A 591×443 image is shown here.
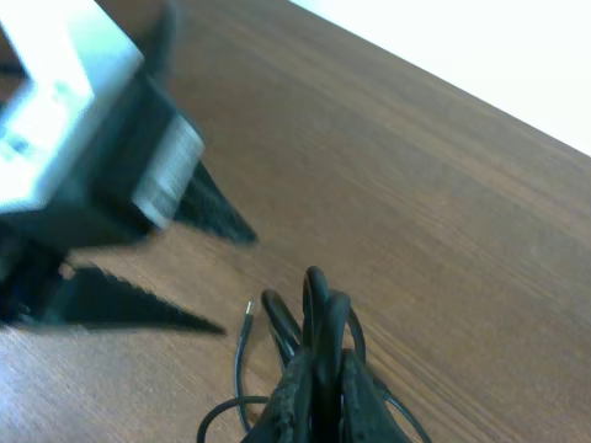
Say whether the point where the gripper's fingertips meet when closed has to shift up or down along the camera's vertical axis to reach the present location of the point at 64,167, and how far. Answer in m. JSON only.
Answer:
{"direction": "up", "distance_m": 0.047}

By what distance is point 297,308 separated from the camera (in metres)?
0.393

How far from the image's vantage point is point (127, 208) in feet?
0.360

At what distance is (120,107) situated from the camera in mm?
106

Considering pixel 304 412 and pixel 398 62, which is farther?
pixel 398 62

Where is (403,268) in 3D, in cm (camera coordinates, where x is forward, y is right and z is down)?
(41.9, 11.6, 5.1)

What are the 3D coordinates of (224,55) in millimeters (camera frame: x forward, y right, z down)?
(604, -104, -247)

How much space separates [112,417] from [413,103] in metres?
0.509

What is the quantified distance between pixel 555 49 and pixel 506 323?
13.45 inches

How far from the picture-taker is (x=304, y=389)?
2.80 inches

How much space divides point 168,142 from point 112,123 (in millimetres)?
15

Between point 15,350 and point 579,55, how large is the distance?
66.9 centimetres

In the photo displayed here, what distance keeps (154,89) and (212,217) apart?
93 millimetres

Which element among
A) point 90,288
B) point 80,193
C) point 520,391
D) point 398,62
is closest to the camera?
point 80,193

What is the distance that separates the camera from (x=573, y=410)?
34.2 centimetres

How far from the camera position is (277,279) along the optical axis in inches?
16.12

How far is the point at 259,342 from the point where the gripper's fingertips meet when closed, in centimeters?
29.4

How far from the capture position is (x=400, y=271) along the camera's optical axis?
41.7cm

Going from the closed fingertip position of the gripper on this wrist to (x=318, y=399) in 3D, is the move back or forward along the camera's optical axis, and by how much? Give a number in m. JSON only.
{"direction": "back", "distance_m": 0.021}

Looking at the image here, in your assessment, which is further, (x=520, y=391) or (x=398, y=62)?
(x=398, y=62)

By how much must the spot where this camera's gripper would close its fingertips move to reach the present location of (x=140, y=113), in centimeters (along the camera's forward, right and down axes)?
(1.5, -4.9, -6.3)

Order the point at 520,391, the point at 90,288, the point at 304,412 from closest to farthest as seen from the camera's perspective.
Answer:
the point at 304,412 → the point at 90,288 → the point at 520,391

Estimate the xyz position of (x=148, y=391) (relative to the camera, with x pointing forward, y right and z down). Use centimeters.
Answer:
(35.2, -12.5, 14.6)

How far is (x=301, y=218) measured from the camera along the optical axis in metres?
0.450

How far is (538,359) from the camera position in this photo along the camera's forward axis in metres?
0.367

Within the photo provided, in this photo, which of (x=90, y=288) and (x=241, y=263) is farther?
(x=241, y=263)

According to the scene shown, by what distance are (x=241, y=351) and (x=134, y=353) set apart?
3.72 inches
